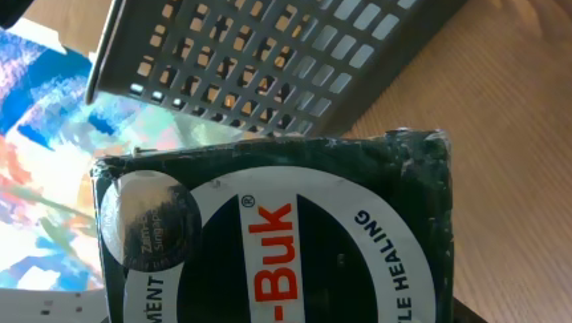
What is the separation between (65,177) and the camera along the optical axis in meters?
1.010

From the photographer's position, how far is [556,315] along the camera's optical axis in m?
0.233

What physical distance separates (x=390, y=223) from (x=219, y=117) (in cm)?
42.0

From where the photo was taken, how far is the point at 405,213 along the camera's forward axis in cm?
7.0

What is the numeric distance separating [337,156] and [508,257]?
0.815 feet

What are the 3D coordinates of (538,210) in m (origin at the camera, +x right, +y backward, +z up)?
(0.154, -0.266, -0.030)

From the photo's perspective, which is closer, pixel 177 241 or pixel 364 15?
pixel 177 241

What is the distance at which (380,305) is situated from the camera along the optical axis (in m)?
0.071

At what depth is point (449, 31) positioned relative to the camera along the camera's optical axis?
413 millimetres

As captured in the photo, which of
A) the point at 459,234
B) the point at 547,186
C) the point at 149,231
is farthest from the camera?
the point at 459,234

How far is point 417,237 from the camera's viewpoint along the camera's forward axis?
7.0 centimetres

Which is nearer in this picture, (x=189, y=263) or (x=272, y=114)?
(x=189, y=263)

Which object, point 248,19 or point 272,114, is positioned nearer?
point 248,19

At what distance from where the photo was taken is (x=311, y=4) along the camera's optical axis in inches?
15.00

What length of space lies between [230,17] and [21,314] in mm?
339

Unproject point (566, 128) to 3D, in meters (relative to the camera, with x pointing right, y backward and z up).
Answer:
(0.173, -0.272, 0.020)

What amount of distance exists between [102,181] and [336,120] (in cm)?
43.6

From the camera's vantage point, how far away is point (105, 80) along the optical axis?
41.1 cm

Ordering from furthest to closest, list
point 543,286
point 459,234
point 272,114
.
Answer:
point 272,114, point 459,234, point 543,286

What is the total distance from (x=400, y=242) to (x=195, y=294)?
3.4 cm

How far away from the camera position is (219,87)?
17.41 inches

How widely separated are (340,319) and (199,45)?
1.203ft

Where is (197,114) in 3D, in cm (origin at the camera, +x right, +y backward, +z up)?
(-9.7, -46.8, 5.0)
